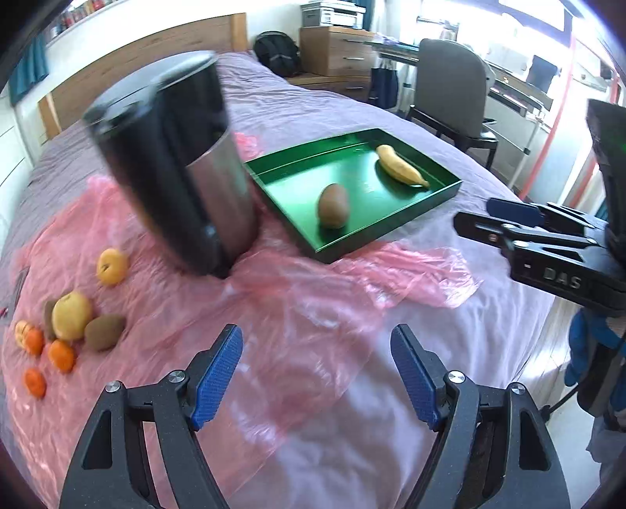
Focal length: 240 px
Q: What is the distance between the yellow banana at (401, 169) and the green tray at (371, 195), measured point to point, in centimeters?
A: 7.1
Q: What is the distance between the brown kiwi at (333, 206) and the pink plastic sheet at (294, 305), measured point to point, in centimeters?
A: 13.4
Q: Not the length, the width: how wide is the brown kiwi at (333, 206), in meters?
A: 0.040
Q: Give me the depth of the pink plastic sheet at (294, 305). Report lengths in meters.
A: 0.222
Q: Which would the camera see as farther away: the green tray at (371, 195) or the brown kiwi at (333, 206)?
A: green tray
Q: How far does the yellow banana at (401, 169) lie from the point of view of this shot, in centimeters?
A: 34.8
